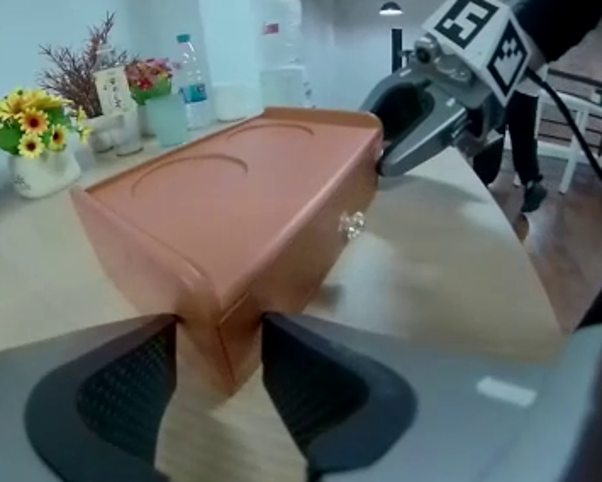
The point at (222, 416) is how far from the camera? around 12.1 cm
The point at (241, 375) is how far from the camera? around 12.7 cm
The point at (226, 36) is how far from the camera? around 86.3 cm
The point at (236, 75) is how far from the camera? around 101.9 cm
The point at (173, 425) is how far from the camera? around 11.2 cm
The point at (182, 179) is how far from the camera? around 13.5 cm
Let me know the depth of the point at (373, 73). around 406.7 cm
